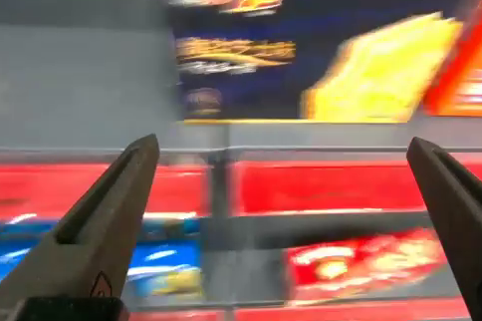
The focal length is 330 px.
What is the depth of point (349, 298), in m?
0.521
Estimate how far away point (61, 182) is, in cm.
20.2
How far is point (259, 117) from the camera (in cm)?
22.0
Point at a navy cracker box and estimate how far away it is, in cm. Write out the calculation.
Position in the image: (305, 48)
Endpoints: (176, 49), (449, 49)
Span in the image = 449 - 176 = 273 px
True span: about 15.5 cm
Depth = focal length * true span / span in the image = 330 * 15.5 / 273 = 18.7 cm
